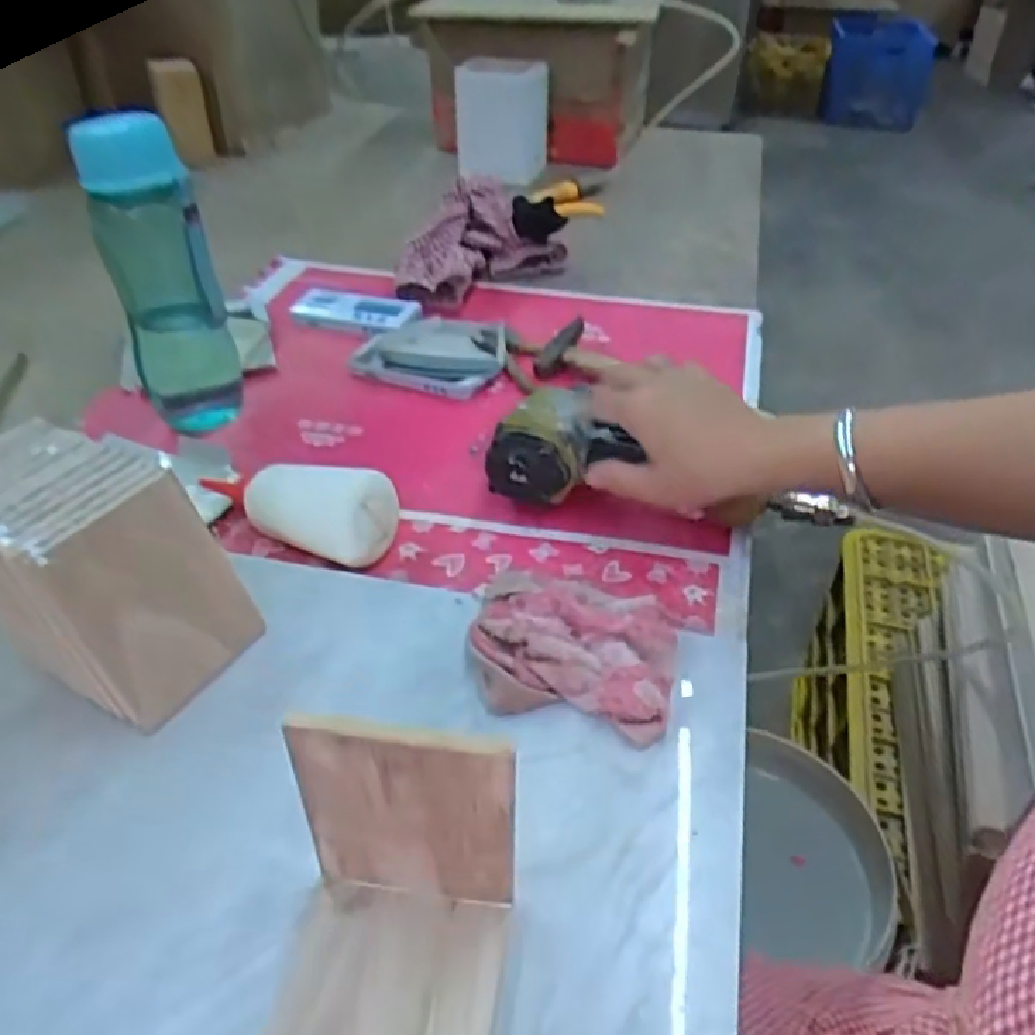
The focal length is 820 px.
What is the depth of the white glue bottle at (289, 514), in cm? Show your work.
Edge pixels: (201, 486), (398, 499)
Physical span ~ 13.6 cm
Span in pixels = sqrt((398 - 201)**2 + (499 - 486)**2) = 197 px
Depth = focal length * physical span / span in pixels = 820 * 13.6 / 197 = 56.6 cm
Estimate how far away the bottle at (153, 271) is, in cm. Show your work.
Edge pixels: (115, 111), (205, 433)
Physical span ~ 25.6 cm
Span in pixels = sqrt((205 - 115)**2 + (433 - 111)**2) = 334 px
Depth = focal length * physical span / span in pixels = 820 * 25.6 / 334 = 62.9 cm
